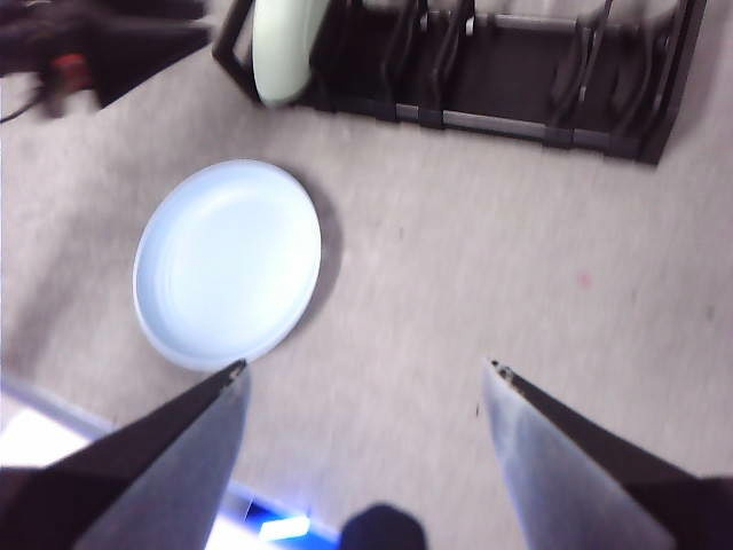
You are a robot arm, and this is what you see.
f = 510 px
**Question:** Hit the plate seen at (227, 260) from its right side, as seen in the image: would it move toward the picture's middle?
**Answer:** No.

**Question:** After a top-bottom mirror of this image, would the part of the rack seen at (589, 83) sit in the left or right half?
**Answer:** Right.

